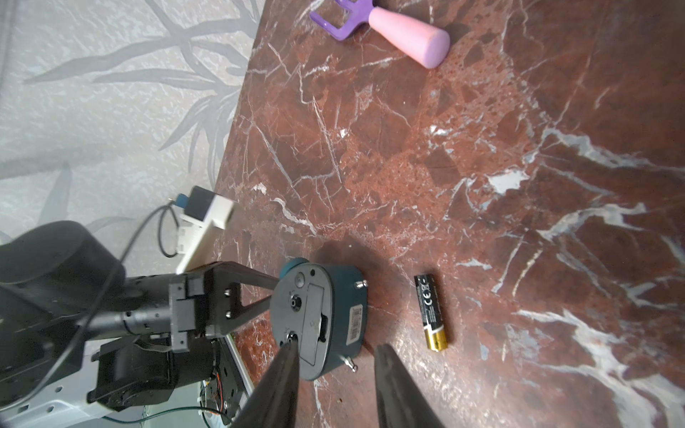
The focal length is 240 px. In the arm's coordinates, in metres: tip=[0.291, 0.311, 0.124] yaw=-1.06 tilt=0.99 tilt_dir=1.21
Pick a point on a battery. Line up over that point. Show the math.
Battery: at (434, 327)
Where the gripper would land: (443, 320)
Gap right in the image ~ -0.006 m
Gap up in the image ~ -0.005 m
Image right, in the arm's axes = (cos(yaw), sin(yaw)) = (cos(-1.06), sin(-1.06)) = (0.489, -0.872)
Image up, in the arm's axes = (-sin(yaw), cos(yaw)) = (0.872, 0.489)
Move = gap right * image right + gap up * image up = -0.006 * (0.489, -0.872) + (-0.005) * (0.872, 0.489) = (-0.007, 0.003) m
Target = tip + move = (0.291, 0.311) + (-0.007, 0.003) = (0.284, 0.314) m
Length of the move = sqrt((-0.007)**2 + 0.003**2) = 0.008 m
Lined up before moving (within 0.02 m)? 0.008 < 0.02, so yes
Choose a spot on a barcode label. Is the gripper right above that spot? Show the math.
Barcode label: at (355, 311)
Where the gripper would land: (443, 320)
Gap right in the image ~ -0.068 m
Gap up in the image ~ 0.001 m
Image right, in the arm's axes = (cos(yaw), sin(yaw)) = (cos(-1.06), sin(-1.06)) = (0.489, -0.872)
Image up, in the arm's axes = (-sin(yaw), cos(yaw)) = (0.872, 0.489)
Move = gap right * image right + gap up * image up = -0.068 * (0.489, -0.872) + 0.001 * (0.872, 0.489) = (-0.032, 0.060) m
Target = tip + move = (0.291, 0.311) + (-0.032, 0.060) = (0.259, 0.371) m
Length of the move = sqrt((-0.032)**2 + 0.060**2) = 0.068 m
Lined up (within 0.02 m)? 0.068 >= 0.02, so no
